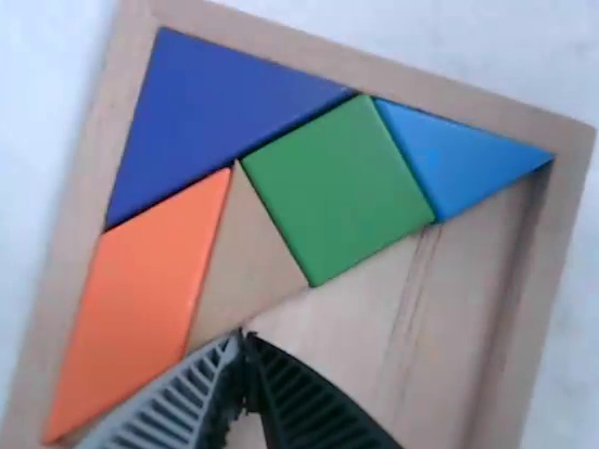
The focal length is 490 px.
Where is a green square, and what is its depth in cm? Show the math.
Position in the image: (336, 190)
Edge pixels: (303, 126), (375, 253)
Apparent span = sqrt((375 - 303)^2 + (253 - 126)^2) = 146 px
Physical span: about 3.6 cm
Depth = focal length * physical span / apparent span = 490 * 3.6 / 146 = 12.1 cm
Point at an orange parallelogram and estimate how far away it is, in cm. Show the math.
Position in the image: (137, 308)
Edge pixels: (84, 290), (192, 320)
Apparent span = sqrt((192 - 84)^2 + (320 - 290)^2) = 112 px
Physical span: about 2.7 cm
Depth = focal length * physical span / apparent span = 490 * 2.7 / 112 = 11.8 cm
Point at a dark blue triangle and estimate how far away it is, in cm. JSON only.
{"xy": [207, 115], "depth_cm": 11.7}
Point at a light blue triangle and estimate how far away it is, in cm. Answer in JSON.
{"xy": [458, 156], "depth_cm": 12.5}
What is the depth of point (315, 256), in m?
0.12
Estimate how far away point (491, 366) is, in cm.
12.8
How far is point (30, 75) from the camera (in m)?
0.12
